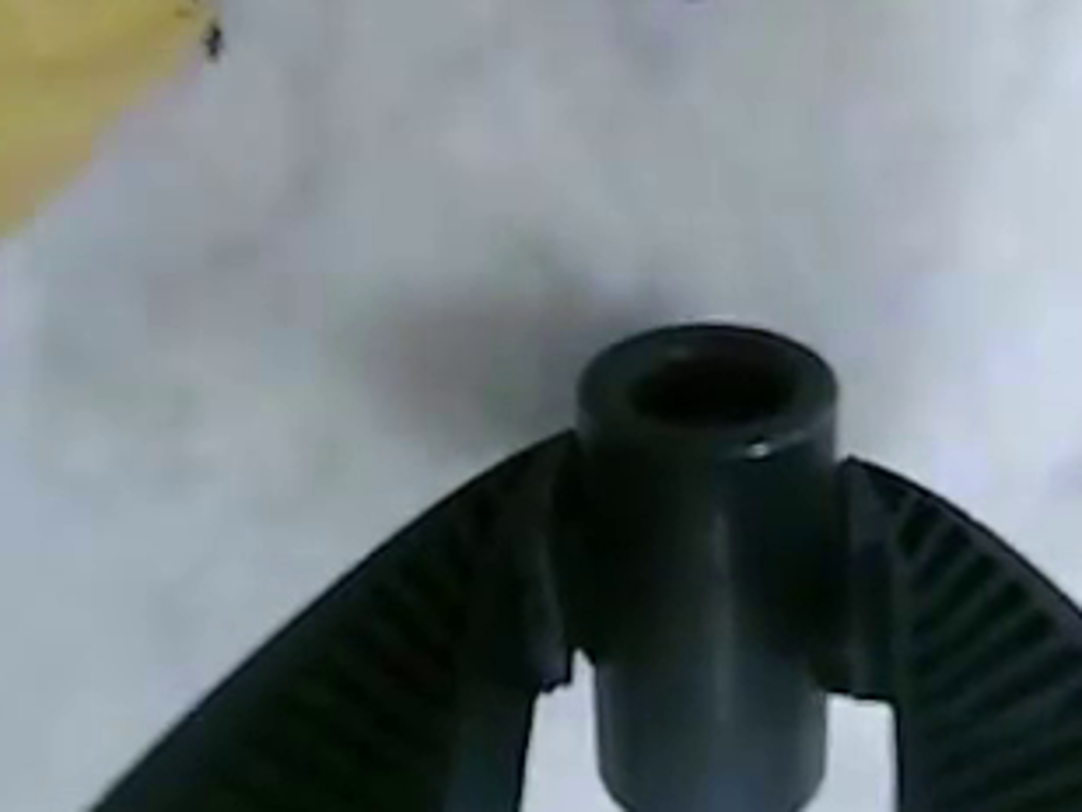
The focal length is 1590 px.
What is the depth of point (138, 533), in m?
0.126
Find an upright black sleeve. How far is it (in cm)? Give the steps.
Position in the image: (709, 659)
Opposite edges: (588, 586), (846, 578)
Size in the image = √((846 - 588)² + (586 - 578)²) = 258 px
True size ≈ 1.8 cm
Depth = focal length · true size / size in the image = 1590 · 1.8 / 258 = 11.1 cm
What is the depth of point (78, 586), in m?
0.127
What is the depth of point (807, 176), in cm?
12.1
